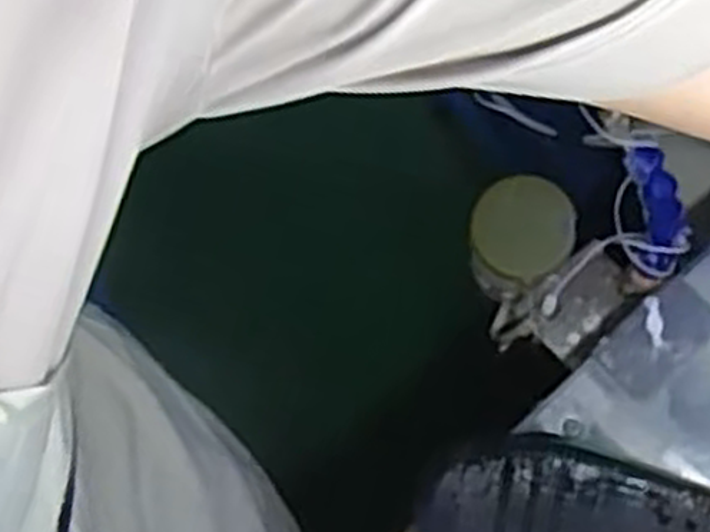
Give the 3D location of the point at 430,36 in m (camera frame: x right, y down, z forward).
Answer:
(0.016, -0.050, 0.239)

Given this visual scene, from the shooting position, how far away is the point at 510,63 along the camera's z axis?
241mm

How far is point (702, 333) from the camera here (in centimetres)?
74.6

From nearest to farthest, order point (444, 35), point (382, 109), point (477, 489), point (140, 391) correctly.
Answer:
point (444, 35) → point (140, 391) → point (477, 489) → point (382, 109)

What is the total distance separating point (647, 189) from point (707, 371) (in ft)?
0.456

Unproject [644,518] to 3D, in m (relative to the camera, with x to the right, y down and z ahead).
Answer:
(0.181, 0.158, 0.685)

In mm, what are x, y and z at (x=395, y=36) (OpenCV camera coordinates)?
(9, -50, 242)

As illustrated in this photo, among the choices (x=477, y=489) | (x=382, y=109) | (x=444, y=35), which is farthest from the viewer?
(x=382, y=109)

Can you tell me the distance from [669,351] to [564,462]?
0.116m

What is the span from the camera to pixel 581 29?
0.230 meters

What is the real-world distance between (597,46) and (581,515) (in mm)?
510

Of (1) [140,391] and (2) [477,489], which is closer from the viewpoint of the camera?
(1) [140,391]

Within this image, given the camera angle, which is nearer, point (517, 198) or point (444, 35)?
point (444, 35)

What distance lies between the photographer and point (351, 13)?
239 millimetres

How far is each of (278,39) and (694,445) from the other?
1.841 ft

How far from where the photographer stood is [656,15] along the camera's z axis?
0.224 meters

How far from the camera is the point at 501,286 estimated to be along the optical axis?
85.8 centimetres

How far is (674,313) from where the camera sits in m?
0.756

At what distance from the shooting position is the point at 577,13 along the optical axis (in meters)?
0.227

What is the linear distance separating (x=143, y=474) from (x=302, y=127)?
3.983ft

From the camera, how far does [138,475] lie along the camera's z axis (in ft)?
1.923

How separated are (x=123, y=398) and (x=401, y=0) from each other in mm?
407

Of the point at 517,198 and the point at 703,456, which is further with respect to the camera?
the point at 517,198
